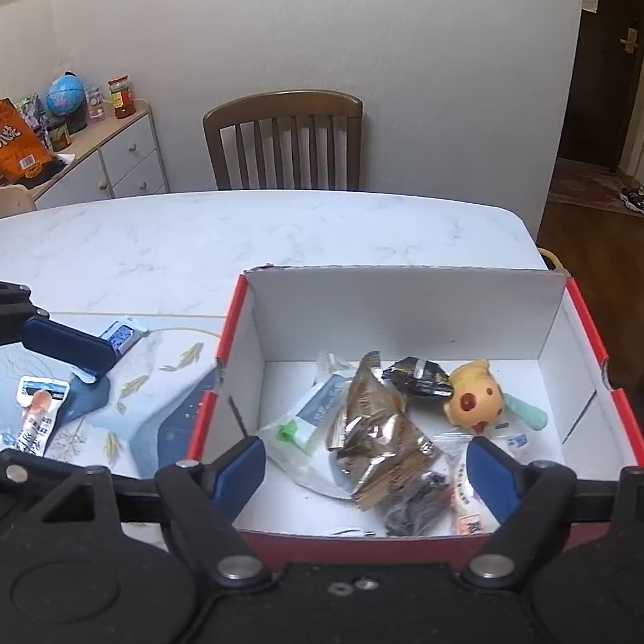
width across the yellow duck toy (centimetres): 4.6
the yellow duck toy distance to camera (centimetres): 30.3
